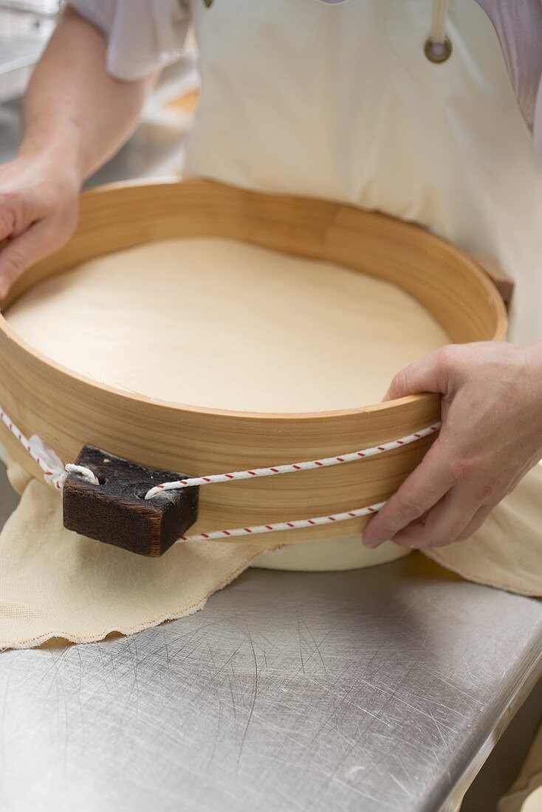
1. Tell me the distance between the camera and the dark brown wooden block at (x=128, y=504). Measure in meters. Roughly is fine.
Approx. 0.90 m
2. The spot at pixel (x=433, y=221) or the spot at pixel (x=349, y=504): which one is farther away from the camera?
The spot at pixel (x=433, y=221)
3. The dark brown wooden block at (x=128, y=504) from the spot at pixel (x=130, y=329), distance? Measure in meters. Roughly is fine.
Approx. 0.27 m
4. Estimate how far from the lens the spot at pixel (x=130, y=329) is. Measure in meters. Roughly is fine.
Approx. 1.13 m
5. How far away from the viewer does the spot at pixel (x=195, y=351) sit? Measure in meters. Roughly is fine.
Approx. 1.11 m
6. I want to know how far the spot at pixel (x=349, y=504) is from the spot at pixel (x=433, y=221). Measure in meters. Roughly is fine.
Approx. 0.36 m
